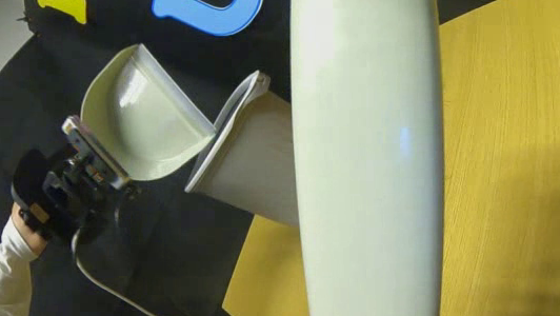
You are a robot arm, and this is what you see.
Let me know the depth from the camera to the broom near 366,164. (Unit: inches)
~2.9 in
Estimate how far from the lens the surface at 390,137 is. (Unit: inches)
~2.9 in
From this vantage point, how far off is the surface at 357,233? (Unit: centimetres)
~7.5 cm
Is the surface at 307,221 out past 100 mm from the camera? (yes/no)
No
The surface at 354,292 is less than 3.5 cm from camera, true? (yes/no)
No
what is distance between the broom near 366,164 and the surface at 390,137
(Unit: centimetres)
~0.9 cm
